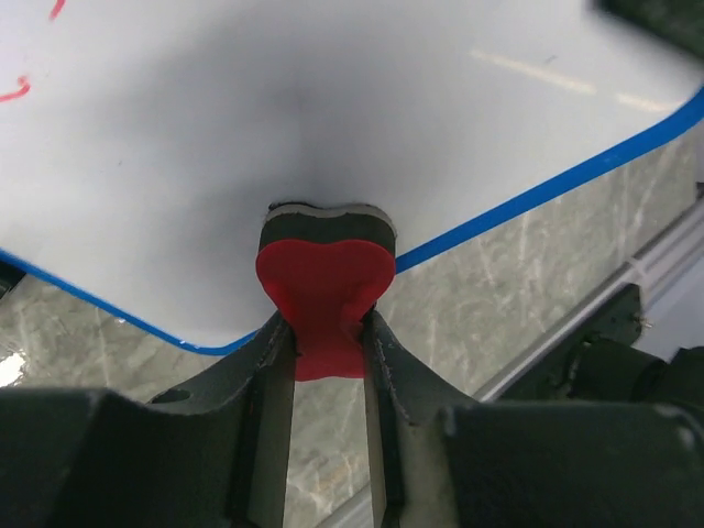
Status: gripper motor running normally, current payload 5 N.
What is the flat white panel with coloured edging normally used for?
Writing and drawing with markers
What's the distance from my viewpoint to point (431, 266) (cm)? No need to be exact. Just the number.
30
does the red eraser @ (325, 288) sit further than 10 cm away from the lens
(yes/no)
Yes.
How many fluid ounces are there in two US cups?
There are 16 US fluid ounces in two US cups.
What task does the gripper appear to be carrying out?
Wiping a whiteboard
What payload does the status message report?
The status message reports a payload of 5 N.
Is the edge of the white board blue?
Yes, the edge of the white board is blue.
